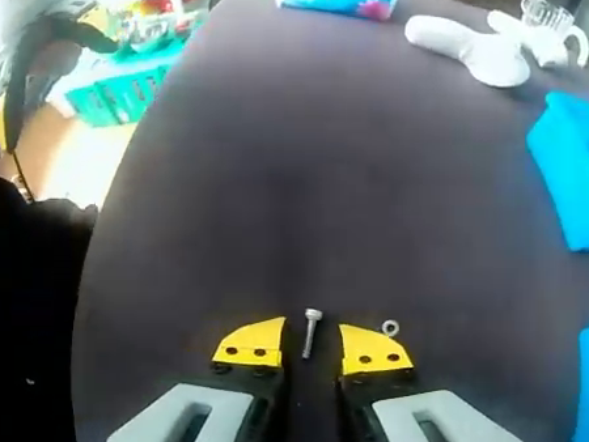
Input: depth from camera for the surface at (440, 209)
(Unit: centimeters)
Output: 15.1
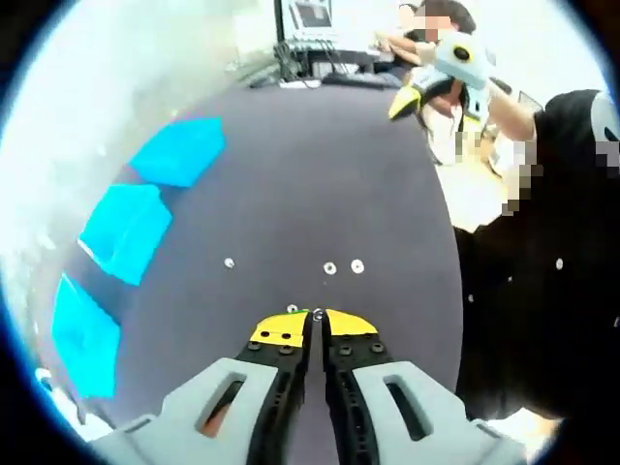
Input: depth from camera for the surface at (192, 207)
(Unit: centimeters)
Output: 24.5
